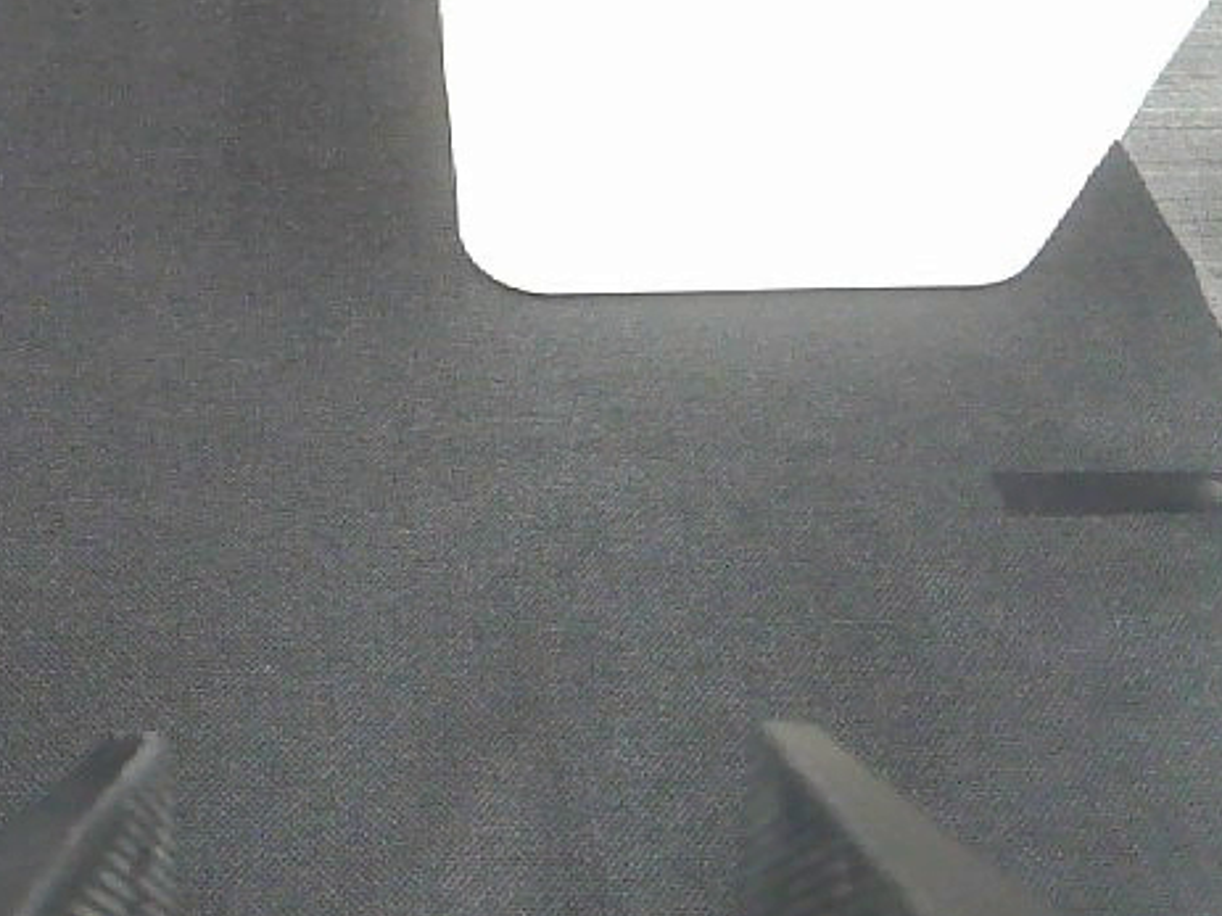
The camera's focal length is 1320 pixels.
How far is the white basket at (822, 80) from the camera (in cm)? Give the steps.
True size ≈ 20.6 cm
Edges: (447, 93), (1146, 93)
Apparent size = 1146 - 447 = 699 px
Distance = focal length * true size / apparent size = 1320 * 20.6 / 699 = 38.9 cm
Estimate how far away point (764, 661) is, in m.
0.39
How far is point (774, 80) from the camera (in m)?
0.38
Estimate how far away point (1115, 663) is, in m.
0.39
